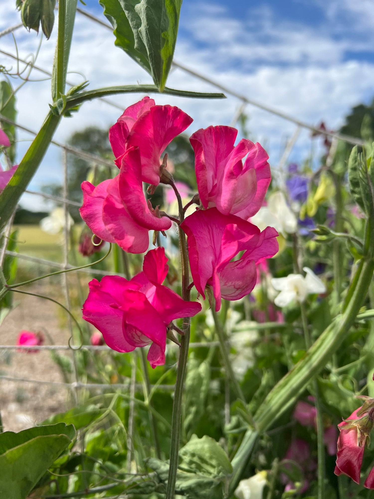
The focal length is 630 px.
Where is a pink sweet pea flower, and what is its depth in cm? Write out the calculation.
Location: (137, 308)
Endpoints: (93, 324), (195, 302)
Size in the image = sqrt((195 - 93)**2 + (324 - 302)**2) = 104 px
Real size ~ 4.2 cm
Depth = focal length * real size / size in the image = 630 * 4.2 / 104 = 25.4 cm
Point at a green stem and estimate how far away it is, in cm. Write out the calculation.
Location: (224, 348)
Endpoints: (206, 288), (245, 405)
Size in the image = sqrt((245 - 206)**2 + (405 - 288)**2) = 123 px
Real size ~ 7.2 cm
Depth = focal length * real size / size in the image = 630 * 7.2 / 123 = 36.9 cm
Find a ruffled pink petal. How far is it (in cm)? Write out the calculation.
Location: (136, 193)
Endpoints: (124, 154), (150, 229)
Size in the image = sqrt((150 - 124)**2 + (229 - 154)**2) = 79 px
Real size ~ 3.1 cm
Depth = focal length * real size / size in the image = 630 * 3.1 / 79 = 24.7 cm
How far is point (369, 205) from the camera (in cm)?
32.5
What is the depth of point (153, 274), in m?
0.256
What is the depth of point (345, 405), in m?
0.407
